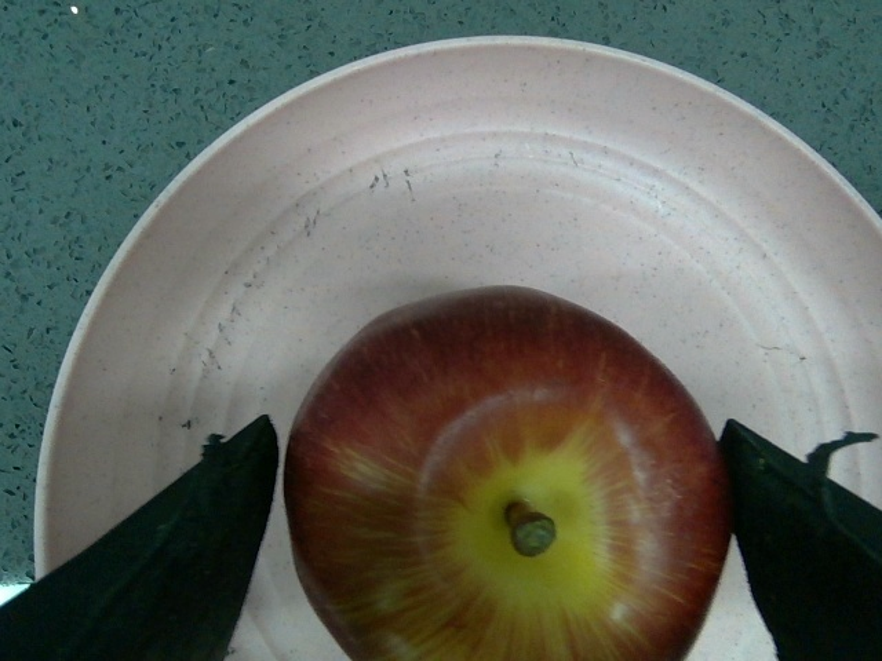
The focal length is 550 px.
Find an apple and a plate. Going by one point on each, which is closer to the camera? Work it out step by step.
Apple: at (506, 488), depth ≈ 7.9 cm
Plate: at (583, 172), depth ≈ 16.5 cm
Depths: 7.9 < 16.5
Closer to the camera: apple
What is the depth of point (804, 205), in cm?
15.3
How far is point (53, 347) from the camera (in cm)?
15.1
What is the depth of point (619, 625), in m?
0.08
